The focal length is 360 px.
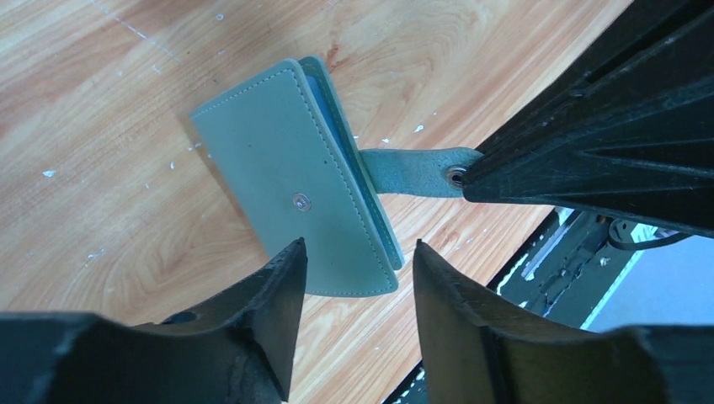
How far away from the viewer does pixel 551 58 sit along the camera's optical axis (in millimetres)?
284

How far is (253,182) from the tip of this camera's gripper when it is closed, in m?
0.06

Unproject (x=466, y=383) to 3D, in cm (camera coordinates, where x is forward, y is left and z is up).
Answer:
(7.4, -2.1, -3.7)

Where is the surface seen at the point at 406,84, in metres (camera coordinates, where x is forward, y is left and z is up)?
(0.228, -0.027, 0.076)

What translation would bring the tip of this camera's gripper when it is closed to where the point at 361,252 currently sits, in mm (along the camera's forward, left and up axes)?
(7, -1, -3)

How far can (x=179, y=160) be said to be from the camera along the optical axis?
0.18 meters

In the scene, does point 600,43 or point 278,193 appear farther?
point 278,193

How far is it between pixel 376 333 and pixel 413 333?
32 mm

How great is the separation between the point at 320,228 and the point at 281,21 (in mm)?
113

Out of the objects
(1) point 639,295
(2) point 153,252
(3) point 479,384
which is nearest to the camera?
(3) point 479,384

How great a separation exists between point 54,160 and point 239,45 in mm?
97

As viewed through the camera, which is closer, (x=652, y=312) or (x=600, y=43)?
(x=600, y=43)

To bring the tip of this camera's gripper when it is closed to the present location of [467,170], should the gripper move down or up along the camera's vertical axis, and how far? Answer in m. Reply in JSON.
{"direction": "up", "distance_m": 0.029}

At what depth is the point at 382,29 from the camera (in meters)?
0.21

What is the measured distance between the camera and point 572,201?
11.1 centimetres

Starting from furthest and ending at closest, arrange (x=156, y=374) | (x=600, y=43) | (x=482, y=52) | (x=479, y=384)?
(x=482, y=52) → (x=600, y=43) → (x=479, y=384) → (x=156, y=374)

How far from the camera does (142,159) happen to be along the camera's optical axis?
0.557ft

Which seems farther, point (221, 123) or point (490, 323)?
point (221, 123)

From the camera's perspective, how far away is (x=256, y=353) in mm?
74

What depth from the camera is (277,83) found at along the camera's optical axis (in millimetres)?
136

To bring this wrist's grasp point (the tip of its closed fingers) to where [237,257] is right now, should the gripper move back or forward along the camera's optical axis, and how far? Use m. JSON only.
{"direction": "forward", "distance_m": 0.047}

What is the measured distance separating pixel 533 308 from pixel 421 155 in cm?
25.4

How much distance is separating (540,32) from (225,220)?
0.862 ft

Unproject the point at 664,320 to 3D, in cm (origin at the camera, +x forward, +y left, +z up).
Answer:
(43.6, -36.5, -13.9)

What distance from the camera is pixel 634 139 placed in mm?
90

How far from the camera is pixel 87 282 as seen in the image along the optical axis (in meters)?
0.17

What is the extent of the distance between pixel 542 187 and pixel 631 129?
29mm
